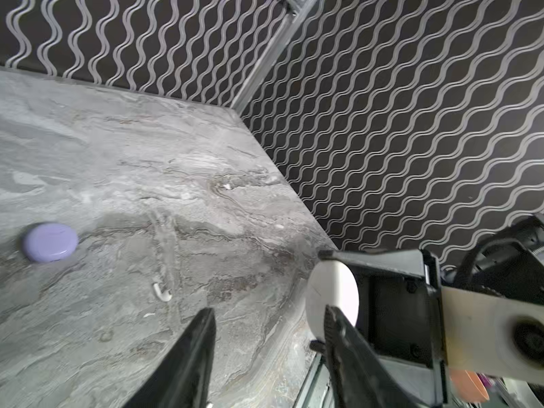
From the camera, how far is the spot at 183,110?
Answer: Approx. 665 mm.
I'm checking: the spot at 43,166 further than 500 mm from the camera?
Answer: Nope.
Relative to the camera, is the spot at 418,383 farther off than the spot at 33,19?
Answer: Nope.
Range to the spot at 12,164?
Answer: Approx. 317 mm.
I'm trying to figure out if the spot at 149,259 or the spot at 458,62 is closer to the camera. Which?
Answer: The spot at 149,259.
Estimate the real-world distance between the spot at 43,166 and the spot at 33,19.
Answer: Approx. 270 mm.
